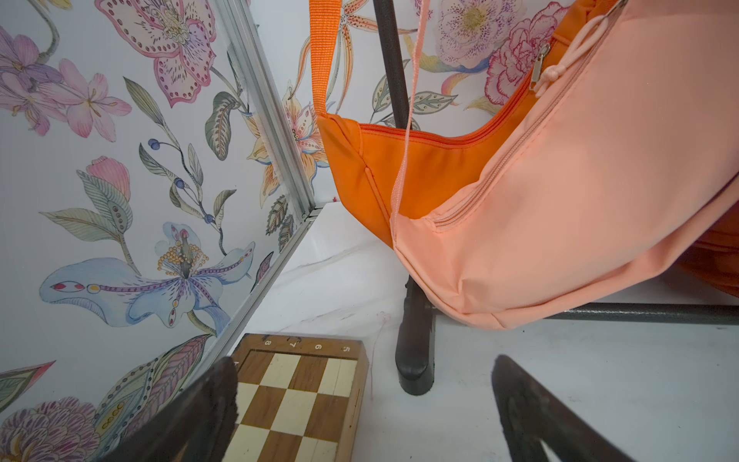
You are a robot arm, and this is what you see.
**Question:** In the end effector's frame, what is the left/right and up/down move toward the strap located at (321, 55)? Report lengths in millimeters. A rough figure will do.
**Answer:** 31 mm left, 106 mm up

**Question:** How much reach is still needed along the approach axis to get level with the strap located at (321, 55)? Report lengths in millimeters. A rough figure will do.
**Answer:** approx. 153 mm

